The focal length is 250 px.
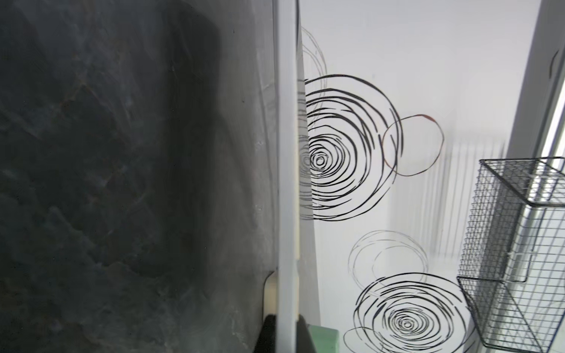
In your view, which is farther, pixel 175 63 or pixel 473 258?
pixel 473 258

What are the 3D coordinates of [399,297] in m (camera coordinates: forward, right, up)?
(0.663, 0.311, -0.301)

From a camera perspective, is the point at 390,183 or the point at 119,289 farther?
the point at 390,183

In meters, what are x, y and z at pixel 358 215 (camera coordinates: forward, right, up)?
(0.603, 0.182, -0.088)

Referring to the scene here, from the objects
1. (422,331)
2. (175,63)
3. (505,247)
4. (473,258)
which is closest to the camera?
(175,63)

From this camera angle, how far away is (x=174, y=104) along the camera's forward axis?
134 mm

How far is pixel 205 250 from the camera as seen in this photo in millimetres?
162

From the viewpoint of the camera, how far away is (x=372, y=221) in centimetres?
60.1

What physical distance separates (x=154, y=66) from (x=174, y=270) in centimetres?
9.6

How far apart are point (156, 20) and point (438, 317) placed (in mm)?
827

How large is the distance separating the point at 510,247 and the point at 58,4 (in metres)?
0.70

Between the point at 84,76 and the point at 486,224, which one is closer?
the point at 84,76

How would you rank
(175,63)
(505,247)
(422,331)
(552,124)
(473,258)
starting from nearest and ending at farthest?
(175,63), (552,124), (505,247), (473,258), (422,331)

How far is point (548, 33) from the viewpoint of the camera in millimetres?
391

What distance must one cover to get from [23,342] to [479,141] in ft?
2.03

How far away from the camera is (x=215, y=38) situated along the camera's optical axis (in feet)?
0.56

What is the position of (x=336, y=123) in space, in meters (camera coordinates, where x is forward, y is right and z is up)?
(0.533, 0.114, 0.104)

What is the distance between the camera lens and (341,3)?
0.45 meters

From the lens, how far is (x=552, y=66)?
395 millimetres

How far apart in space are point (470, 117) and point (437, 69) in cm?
10.7

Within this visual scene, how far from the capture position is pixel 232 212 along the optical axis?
19.7 cm

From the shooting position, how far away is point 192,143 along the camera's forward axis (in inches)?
5.85

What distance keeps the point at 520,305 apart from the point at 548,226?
0.19 metres
